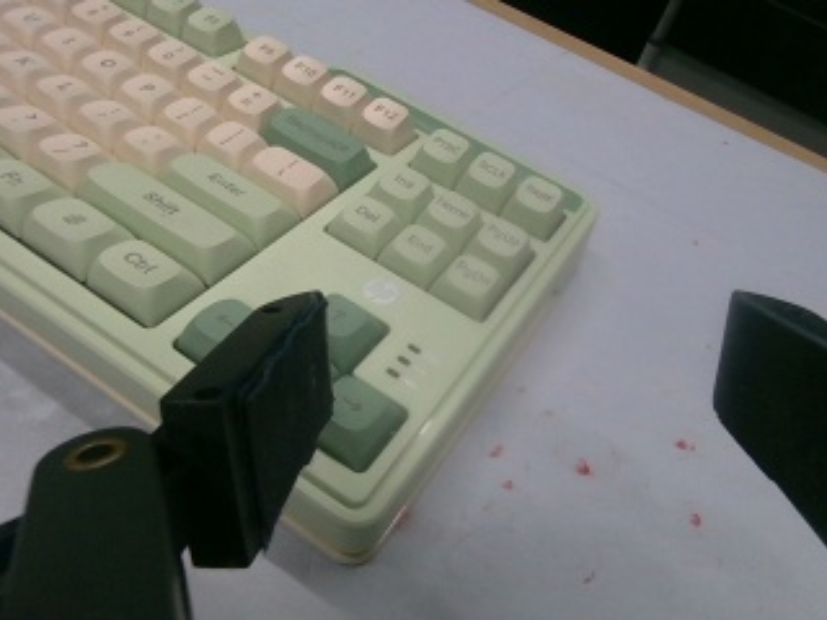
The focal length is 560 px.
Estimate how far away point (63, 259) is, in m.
0.144
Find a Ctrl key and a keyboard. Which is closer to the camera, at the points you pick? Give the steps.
Ctrl key: pixel (135, 277), depth ≈ 14.0 cm
Keyboard: pixel (184, 174), depth ≈ 16.7 cm
Compare the depths: 14.0 < 16.7
Closer to the camera: Ctrl key
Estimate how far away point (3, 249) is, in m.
0.144
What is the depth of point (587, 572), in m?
0.151
